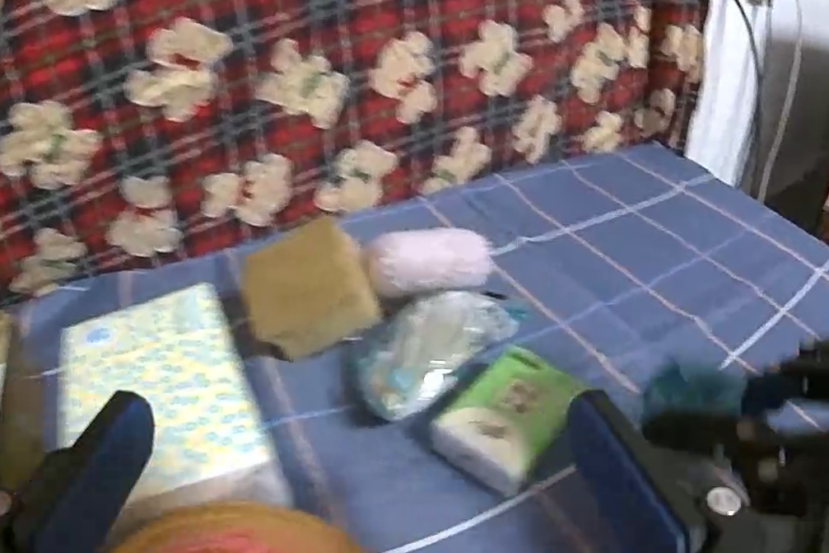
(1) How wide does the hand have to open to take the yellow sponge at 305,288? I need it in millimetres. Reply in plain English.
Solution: The yellow sponge at 305,288 measures 70 mm across.
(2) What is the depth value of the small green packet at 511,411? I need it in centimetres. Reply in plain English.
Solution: In this image, the depth of the small green packet at 511,411 is roughly 22.3 cm.
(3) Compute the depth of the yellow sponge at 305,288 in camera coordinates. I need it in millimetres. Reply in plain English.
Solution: Relative to the camera, the yellow sponge at 305,288 sits at a depth of 271 mm.
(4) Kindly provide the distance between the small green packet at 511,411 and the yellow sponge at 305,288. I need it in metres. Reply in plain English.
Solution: In the real scene, the small green packet at 511,411 and the yellow sponge at 305,288 are separated by 0.125 m, point to point.
